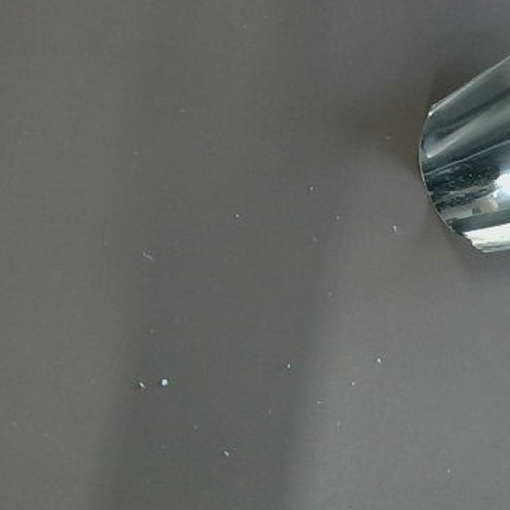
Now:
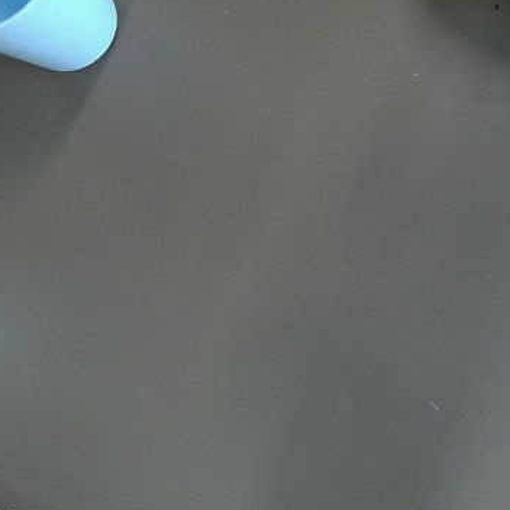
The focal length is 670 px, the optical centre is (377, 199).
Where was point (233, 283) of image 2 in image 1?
out of view
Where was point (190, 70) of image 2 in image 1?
out of view
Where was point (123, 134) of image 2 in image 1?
out of view
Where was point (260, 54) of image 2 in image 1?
out of view
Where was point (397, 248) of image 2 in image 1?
[80, 97]
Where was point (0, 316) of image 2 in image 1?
out of view
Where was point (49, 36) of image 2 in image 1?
out of view
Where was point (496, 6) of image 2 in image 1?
out of view
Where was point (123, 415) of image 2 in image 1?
out of view
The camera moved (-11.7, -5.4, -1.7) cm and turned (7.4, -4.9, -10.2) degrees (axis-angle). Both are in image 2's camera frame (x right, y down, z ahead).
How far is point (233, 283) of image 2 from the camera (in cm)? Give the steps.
Same point in image 1: out of view, so can't triangulate
Depth ≈ 35.7 cm
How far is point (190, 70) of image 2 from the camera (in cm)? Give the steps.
Same point in image 1: out of view, so can't triangulate
Depth ≈ 37.8 cm
